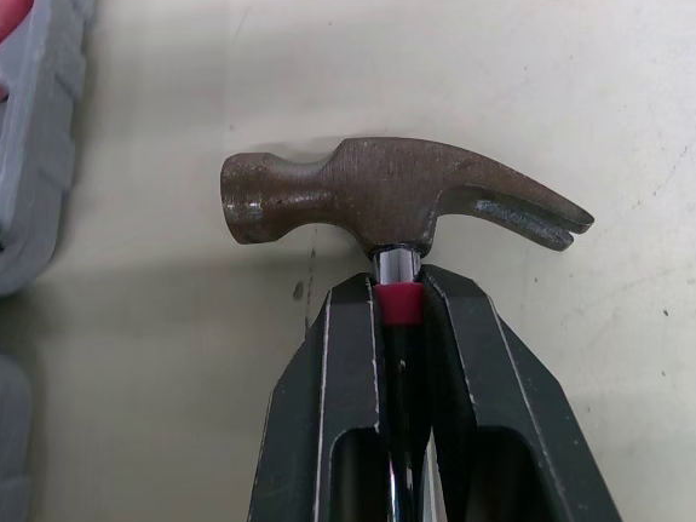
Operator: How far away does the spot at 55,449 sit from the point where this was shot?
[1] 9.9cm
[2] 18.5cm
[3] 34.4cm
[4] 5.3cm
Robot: [1]
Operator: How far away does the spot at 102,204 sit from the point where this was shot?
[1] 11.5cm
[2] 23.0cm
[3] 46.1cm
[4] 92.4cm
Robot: [1]
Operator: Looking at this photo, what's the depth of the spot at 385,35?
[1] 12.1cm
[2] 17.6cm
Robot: [1]
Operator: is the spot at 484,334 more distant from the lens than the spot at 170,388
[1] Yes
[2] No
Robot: [2]
